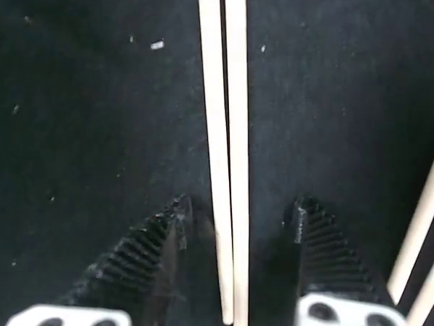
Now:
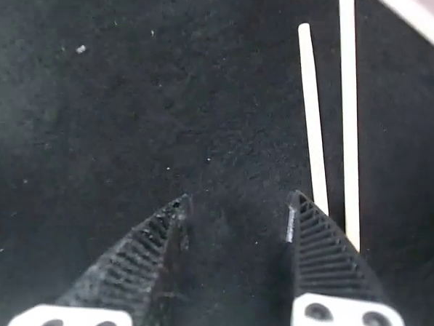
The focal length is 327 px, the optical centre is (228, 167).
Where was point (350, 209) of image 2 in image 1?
[422, 305]
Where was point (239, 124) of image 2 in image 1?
[336, 191]
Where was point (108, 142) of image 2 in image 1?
[167, 176]
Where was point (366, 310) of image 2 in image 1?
on the gripper
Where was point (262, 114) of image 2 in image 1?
[369, 187]
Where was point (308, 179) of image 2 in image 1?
[391, 268]
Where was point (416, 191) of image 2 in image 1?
out of view
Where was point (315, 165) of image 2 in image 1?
[406, 257]
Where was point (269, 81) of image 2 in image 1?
[393, 150]
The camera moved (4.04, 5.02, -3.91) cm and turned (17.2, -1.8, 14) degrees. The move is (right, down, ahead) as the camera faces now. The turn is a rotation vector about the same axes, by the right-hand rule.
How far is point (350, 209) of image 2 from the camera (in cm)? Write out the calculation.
In image 1: (422, 305)
Lens distortion: small
Corrected for the turn = (422, 305) rotated by (-17.2, 1.8, -14) degrees = (519, 377)
Parallax in x = 519 - 350 = 169 px
Pixels from centre = 519 - 228 = 291 px
Depth = (focal length * move right - pixels from centre * move ahead) / parallax = (327 * 4.04 - 291 * (-3.91)) / 169 = (1321.08 - (-1137.81)) / 169 = 2458.89 / 169 = 14.5 cm
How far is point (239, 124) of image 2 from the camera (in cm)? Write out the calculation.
In image 1: (336, 191)
Lens distortion: small
Corrected for the turn = (336, 191) rotated by (-17.2, 1.8, -14) degrees = (369, 264)
Parallax in y = 264 - 124 = 140 px
Pixels from centre = 264 - 167 = 97 px
Depth = (focal length * move down - pixels from centre * move ahead) / parallax = (327 * 5.02 - 97 * (-3.91)) / 140 = (1641.54 - (-379.27)) / 140 = 2020.81 / 140 = 14.4 cm
